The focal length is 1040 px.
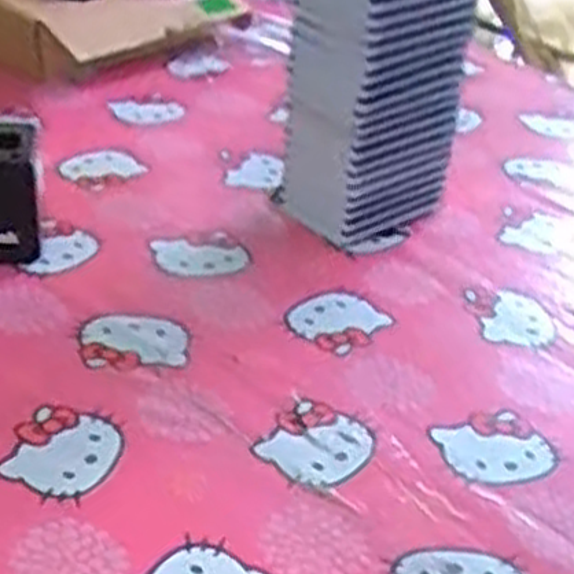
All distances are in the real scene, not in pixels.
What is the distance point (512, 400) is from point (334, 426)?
0.14m

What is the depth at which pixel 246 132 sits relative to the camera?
1.13 meters

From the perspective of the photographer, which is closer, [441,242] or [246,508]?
[246,508]

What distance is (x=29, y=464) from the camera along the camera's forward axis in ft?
2.18

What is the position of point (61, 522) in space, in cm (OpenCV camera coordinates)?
(-13.6, 14.2, 62.1)

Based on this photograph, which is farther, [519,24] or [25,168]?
[519,24]

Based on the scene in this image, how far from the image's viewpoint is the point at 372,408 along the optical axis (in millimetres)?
735

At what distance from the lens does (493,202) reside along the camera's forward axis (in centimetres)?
102.8

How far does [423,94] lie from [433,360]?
0.25 metres

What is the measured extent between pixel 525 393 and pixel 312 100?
31.5cm

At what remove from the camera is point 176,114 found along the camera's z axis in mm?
1137

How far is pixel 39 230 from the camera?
86.9 centimetres

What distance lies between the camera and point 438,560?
0.61 metres

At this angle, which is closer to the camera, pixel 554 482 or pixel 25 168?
pixel 554 482

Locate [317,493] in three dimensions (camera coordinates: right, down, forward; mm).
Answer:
(20, 133, 659)

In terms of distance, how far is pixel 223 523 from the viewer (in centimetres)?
62.6

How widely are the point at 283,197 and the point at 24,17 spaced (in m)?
0.39

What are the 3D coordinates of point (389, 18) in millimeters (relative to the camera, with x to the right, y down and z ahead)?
(79, -205, 825)

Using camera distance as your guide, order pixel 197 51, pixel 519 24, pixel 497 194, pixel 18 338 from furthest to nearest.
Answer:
pixel 519 24
pixel 197 51
pixel 497 194
pixel 18 338

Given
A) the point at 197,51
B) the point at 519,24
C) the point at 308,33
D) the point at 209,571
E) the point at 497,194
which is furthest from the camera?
the point at 519,24

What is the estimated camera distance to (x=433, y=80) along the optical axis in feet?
2.97

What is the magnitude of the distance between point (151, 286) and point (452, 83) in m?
0.32

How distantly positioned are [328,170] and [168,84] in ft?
1.22
